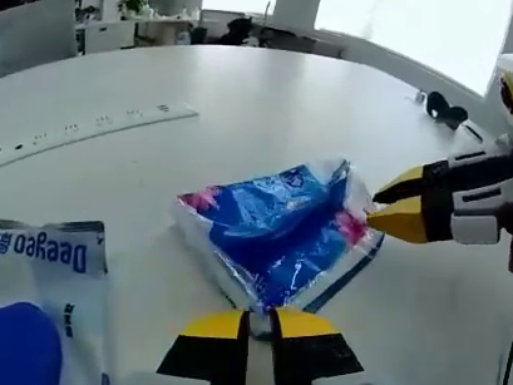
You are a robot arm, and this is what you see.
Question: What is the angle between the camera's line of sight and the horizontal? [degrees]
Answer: 38

